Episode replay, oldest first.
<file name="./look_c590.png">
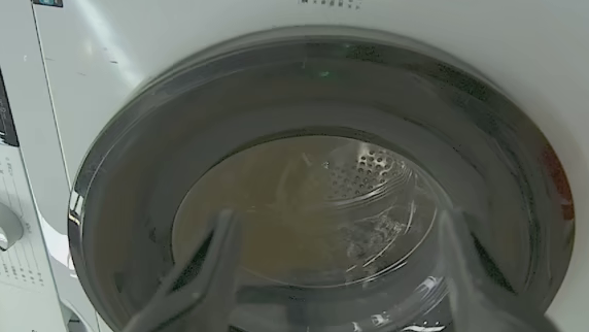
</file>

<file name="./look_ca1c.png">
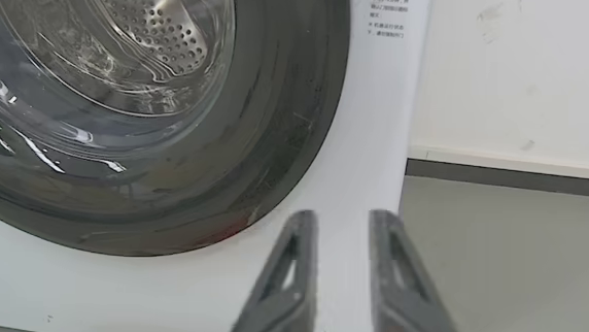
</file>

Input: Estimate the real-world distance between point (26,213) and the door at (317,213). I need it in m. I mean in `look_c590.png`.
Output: 0.301 meters
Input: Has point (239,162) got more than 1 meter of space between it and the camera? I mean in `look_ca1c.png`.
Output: No
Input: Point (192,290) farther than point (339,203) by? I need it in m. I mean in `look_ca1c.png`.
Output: I'd say 0.104 meters.
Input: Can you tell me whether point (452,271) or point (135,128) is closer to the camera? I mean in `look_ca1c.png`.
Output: Point (135,128) is nearer.
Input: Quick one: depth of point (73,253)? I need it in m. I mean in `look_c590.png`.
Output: 0.498 meters.
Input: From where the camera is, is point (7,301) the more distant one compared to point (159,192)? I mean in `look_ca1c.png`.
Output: Yes
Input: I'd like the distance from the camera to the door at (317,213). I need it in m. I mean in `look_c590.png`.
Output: Estimated at 0.579 meters.
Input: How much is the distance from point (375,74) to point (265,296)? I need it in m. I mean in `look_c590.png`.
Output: 0.363 meters or so.
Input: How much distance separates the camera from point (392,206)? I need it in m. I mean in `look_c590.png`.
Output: Close to 0.569 meters.
